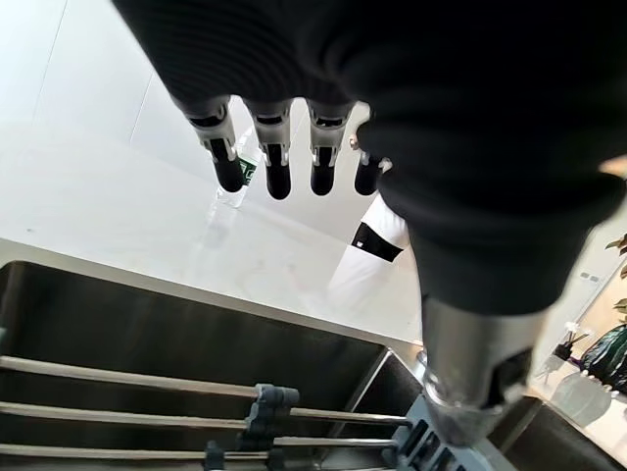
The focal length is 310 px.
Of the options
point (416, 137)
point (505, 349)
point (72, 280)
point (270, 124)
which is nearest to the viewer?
point (416, 137)

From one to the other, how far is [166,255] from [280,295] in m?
0.159

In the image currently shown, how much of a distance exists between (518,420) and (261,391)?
471 millimetres

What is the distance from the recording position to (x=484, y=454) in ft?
0.833

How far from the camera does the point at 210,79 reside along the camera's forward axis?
0.074 m

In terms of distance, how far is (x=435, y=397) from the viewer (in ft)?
0.291

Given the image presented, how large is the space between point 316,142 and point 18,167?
38.5 centimetres

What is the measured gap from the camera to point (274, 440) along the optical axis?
0.240 m

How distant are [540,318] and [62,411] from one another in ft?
0.731

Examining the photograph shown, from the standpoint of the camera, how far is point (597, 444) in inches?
16.37

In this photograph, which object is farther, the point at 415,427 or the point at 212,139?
the point at 415,427

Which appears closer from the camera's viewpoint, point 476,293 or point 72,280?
point 476,293

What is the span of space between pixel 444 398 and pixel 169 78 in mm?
111

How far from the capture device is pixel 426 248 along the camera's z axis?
0.201 feet

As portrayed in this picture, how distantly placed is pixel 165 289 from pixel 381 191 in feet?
0.852

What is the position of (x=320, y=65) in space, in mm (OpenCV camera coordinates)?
(1, -34, 56)

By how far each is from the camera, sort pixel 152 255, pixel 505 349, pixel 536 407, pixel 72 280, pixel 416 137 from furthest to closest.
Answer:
pixel 536 407 → pixel 152 255 → pixel 72 280 → pixel 505 349 → pixel 416 137

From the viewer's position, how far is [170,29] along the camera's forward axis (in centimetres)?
6.1

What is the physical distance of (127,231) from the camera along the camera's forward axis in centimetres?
34.5

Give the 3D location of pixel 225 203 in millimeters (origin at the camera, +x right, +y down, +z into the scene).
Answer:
(-206, -109, 692)

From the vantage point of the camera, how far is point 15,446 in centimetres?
16.7

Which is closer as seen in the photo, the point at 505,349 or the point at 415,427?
the point at 505,349

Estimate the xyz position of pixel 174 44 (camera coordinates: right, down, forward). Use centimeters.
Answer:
(-2.9, -4.3, 6.4)
